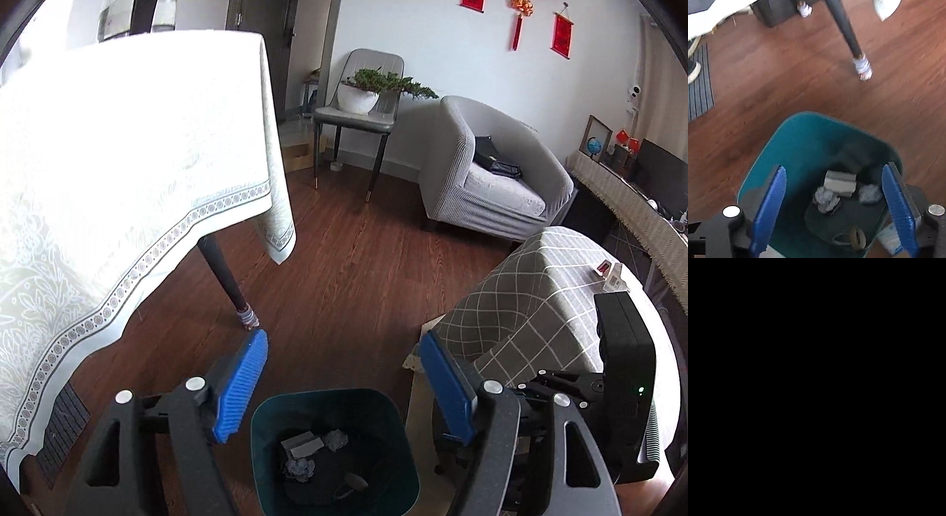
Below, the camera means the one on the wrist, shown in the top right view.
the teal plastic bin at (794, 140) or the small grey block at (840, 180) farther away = the small grey block
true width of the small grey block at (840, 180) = 0.076 m
